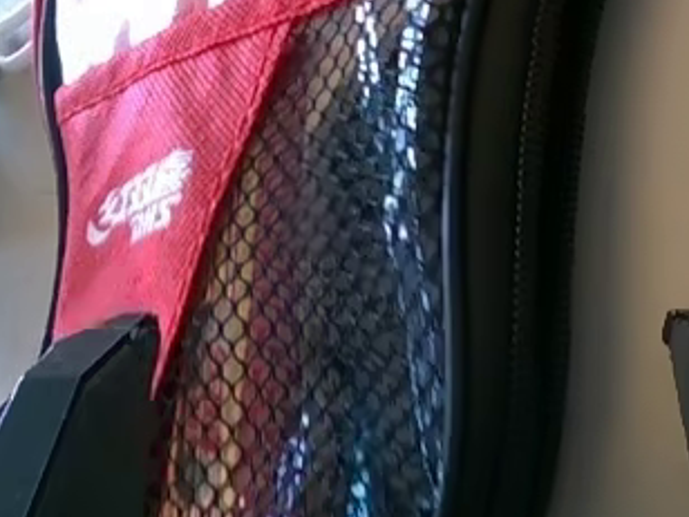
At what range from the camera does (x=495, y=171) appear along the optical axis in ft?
0.42

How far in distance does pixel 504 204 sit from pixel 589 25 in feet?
0.12

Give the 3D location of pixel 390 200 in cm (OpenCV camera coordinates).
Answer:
(0.7, -0.9, 13.4)

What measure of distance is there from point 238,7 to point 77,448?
0.10 meters

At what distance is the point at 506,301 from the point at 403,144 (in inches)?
1.10

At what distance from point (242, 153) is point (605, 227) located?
63 mm

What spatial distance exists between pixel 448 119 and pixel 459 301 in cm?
2.7

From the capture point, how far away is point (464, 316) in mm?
121

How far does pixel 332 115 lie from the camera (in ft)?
0.48

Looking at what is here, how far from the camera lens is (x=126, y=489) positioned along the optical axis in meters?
0.10

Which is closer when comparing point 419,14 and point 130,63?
point 419,14

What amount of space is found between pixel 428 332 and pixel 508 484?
0.97 inches

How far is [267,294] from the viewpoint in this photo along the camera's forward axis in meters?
0.14

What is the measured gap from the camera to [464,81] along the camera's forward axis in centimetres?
12.9

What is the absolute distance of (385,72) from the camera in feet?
0.46

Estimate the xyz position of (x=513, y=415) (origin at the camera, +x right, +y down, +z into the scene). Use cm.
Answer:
(2.4, 2.2, 12.5)

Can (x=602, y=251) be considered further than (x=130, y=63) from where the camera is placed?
No

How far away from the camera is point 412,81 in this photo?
0.440 feet

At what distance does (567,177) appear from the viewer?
0.456 feet

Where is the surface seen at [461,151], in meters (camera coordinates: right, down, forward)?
(0.017, -0.015, 0.127)
